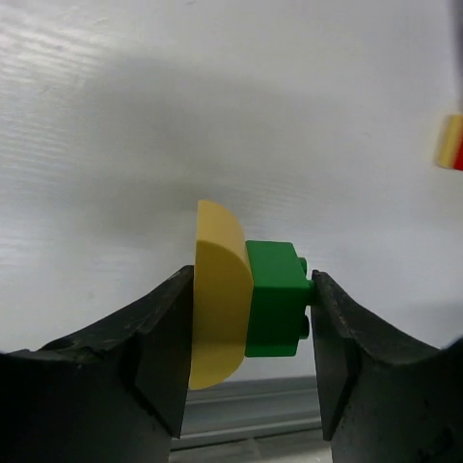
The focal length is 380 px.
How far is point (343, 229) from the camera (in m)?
0.232
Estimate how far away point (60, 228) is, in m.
0.173
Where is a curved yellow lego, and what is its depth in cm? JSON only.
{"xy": [224, 277], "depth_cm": 11.8}
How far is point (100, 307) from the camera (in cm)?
19.3
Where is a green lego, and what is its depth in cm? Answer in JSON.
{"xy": [284, 291], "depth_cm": 12.3}
